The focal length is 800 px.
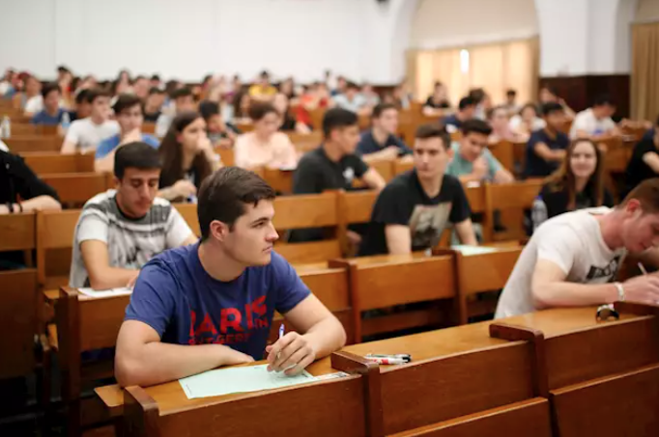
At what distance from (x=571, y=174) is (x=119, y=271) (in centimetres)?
268

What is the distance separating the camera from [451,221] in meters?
3.97

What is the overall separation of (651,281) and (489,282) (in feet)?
2.70

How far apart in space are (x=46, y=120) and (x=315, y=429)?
26.6ft

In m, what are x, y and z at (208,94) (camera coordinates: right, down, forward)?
(-1.84, -1.89, 12.13)

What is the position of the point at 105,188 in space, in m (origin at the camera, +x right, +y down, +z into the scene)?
(-1.33, -0.18, 4.77)

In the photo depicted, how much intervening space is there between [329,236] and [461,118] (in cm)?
561

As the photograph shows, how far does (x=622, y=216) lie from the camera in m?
2.66

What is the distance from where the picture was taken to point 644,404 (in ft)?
7.03

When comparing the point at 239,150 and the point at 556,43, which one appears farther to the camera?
the point at 556,43

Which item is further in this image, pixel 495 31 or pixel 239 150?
pixel 495 31

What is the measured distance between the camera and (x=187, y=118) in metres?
4.25

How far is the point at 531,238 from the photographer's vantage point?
2805 mm

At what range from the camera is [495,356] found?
1.90 meters

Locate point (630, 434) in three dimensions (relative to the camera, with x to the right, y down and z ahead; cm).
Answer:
(79, 57, 211)

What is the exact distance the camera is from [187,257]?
2072 millimetres

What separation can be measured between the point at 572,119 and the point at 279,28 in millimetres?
8248

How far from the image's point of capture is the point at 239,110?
35.4ft

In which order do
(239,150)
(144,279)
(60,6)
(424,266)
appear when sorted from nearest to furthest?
(144,279) → (424,266) → (239,150) → (60,6)

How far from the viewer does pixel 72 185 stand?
4.74 meters

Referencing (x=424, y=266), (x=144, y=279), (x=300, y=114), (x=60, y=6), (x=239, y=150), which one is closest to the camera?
(x=144, y=279)

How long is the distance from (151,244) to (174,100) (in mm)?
5683

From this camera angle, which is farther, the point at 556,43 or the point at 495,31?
the point at 495,31
